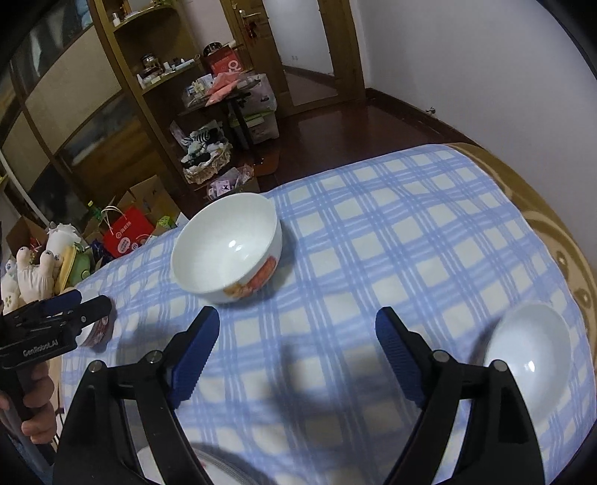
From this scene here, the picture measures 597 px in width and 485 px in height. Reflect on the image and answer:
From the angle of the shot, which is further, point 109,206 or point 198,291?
point 109,206

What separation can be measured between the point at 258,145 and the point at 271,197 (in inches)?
48.80

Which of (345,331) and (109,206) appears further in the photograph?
(109,206)

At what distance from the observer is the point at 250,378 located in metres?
0.191

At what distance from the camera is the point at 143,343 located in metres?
0.244

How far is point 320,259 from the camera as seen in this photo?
0.828 feet

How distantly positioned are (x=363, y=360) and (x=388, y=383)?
0.104ft

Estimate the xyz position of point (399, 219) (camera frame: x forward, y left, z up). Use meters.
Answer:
(0.250, -0.118, 0.032)

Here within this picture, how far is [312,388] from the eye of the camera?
170 mm

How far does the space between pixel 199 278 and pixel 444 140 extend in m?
1.480

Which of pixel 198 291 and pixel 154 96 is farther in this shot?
pixel 154 96

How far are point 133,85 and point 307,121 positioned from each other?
1231 mm

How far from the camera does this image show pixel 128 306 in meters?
0.289

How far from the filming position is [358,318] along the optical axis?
7.99 inches

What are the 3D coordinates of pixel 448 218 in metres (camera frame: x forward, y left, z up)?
(0.228, -0.177, 0.035)

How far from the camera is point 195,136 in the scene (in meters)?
1.076

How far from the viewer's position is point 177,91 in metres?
0.944

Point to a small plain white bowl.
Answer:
(530, 343)
